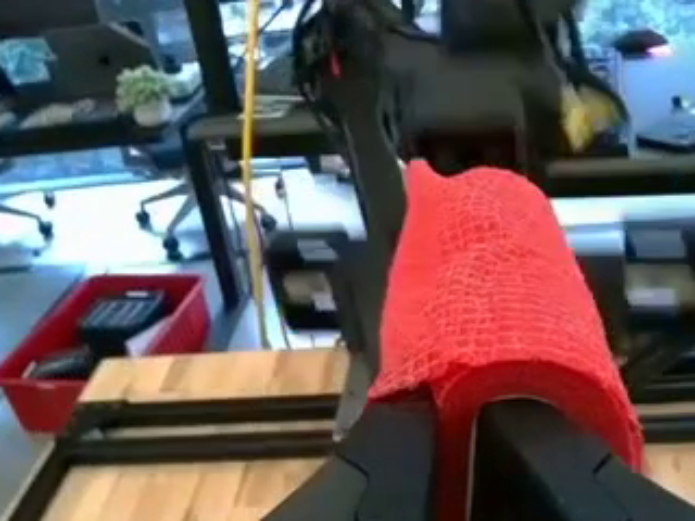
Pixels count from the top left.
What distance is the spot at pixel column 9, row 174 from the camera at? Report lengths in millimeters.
3445 millimeters
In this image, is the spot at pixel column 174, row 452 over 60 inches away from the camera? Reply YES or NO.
NO
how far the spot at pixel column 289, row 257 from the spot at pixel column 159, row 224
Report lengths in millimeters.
2852 millimeters
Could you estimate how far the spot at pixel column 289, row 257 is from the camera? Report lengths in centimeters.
32.2 centimeters
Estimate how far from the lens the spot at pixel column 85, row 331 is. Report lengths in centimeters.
212.7 centimeters
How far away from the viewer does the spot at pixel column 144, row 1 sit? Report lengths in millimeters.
2779 millimeters
